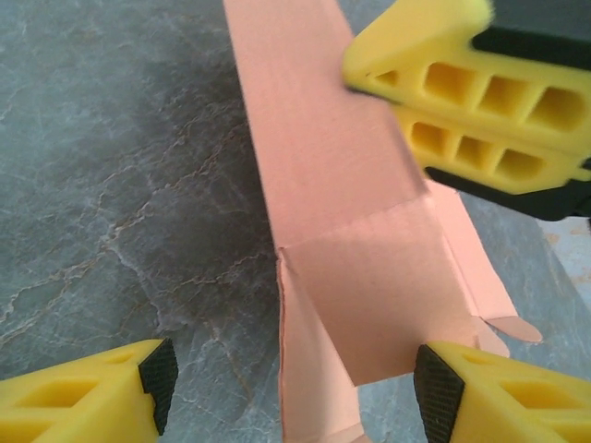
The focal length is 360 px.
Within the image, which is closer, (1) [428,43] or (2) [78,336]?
(1) [428,43]

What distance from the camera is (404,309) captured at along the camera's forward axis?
0.090 m

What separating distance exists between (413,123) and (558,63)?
3.5 cm

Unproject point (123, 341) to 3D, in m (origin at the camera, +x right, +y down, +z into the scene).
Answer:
(-0.064, 0.046, 0.138)

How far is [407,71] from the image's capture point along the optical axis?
8.9 cm

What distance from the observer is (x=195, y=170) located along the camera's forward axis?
185mm

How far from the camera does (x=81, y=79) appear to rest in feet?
0.539

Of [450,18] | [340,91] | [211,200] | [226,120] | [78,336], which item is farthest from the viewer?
[226,120]

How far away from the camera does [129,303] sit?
144mm

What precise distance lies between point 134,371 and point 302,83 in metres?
0.086

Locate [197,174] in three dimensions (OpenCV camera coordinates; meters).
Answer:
(-0.048, -0.024, 0.185)

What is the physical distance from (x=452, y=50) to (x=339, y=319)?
0.227ft

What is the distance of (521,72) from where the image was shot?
76mm

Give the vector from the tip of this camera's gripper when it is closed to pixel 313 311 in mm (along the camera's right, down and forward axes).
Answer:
(5, -11, 4)

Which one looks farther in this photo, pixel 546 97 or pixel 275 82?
pixel 275 82

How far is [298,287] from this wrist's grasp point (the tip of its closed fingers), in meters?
0.018

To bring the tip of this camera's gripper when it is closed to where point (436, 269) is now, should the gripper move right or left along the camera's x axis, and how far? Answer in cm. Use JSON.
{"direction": "right", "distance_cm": 3.3}

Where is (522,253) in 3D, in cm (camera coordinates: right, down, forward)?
(27.0, 3.6, 42.1)

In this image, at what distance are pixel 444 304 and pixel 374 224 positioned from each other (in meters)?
0.027

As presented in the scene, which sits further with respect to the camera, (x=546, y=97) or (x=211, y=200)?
(x=211, y=200)

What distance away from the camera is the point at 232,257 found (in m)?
0.180

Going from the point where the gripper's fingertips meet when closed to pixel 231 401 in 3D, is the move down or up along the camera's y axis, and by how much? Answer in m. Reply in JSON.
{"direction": "down", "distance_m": 0.042}

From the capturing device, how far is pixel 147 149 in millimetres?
172

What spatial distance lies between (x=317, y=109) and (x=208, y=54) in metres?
0.149

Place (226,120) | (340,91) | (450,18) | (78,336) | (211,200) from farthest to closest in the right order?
(226,120)
(211,200)
(78,336)
(340,91)
(450,18)

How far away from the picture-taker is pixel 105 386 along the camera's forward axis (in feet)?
0.219
